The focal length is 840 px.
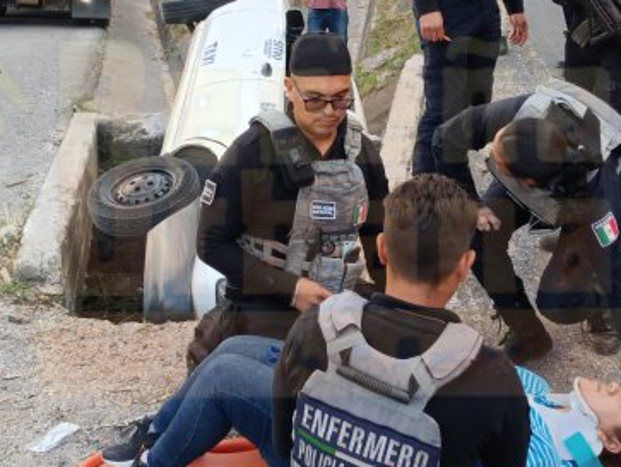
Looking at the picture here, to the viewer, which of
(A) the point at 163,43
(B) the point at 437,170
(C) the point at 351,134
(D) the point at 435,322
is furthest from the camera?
(A) the point at 163,43

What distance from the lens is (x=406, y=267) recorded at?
183cm

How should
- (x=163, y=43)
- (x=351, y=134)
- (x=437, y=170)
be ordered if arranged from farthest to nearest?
(x=163, y=43)
(x=437, y=170)
(x=351, y=134)

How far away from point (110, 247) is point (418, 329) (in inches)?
187

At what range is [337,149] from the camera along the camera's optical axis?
2876mm

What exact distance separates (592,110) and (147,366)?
2.03 metres

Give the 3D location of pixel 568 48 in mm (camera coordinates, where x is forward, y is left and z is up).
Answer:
(3731, -1167, 835)

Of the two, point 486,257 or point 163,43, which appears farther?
point 163,43

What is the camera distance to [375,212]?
2.98 m

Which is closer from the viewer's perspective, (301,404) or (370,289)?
(301,404)

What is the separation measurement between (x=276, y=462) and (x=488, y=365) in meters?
0.90

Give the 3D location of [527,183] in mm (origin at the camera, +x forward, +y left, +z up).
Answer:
(2834, -736, 170)

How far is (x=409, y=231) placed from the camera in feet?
5.98

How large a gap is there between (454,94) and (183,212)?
1766 millimetres

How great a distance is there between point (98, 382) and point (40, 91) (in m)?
6.05

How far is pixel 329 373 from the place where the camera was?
1807mm

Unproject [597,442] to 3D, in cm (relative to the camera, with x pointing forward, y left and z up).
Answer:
(261, -88, -63)

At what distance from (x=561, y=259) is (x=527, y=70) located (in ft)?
12.4

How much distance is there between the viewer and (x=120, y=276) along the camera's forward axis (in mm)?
6222

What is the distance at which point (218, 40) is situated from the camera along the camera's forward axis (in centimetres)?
639

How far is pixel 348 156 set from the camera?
9.48ft

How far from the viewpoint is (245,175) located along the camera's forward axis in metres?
2.74
